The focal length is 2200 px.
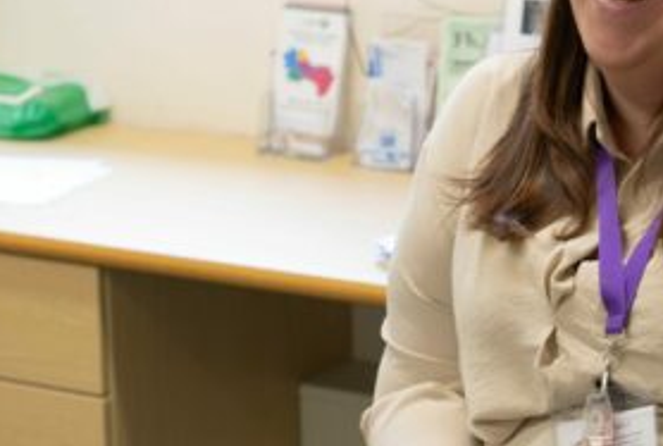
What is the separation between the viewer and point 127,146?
3082 millimetres

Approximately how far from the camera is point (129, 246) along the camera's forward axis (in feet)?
8.38

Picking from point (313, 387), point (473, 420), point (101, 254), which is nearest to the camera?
point (473, 420)

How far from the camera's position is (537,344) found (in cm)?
185

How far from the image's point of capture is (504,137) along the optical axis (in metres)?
1.97

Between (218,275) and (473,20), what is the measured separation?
59 cm

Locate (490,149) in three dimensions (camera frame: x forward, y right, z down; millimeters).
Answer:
(1968, 142, -66)

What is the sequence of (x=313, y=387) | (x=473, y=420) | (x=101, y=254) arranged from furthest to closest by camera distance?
(x=313, y=387)
(x=101, y=254)
(x=473, y=420)

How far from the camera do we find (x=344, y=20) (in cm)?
299

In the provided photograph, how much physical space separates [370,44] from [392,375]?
3.31 feet

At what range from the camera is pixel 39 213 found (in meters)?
2.71

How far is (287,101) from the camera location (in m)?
3.02

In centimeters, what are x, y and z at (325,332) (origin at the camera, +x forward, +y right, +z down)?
(307, -1, 15)

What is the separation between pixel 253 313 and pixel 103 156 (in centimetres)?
32

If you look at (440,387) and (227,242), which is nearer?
(440,387)

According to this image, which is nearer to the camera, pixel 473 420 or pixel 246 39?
pixel 473 420

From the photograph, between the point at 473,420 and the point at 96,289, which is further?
the point at 96,289

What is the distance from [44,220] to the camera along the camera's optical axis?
2.67 metres

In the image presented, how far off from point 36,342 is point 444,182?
0.83m

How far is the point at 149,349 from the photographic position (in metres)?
2.69

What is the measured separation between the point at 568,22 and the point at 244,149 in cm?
117

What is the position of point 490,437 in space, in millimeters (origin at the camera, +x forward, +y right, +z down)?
(1913, 138, 187)

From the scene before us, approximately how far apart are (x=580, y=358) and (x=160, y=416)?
1016 millimetres
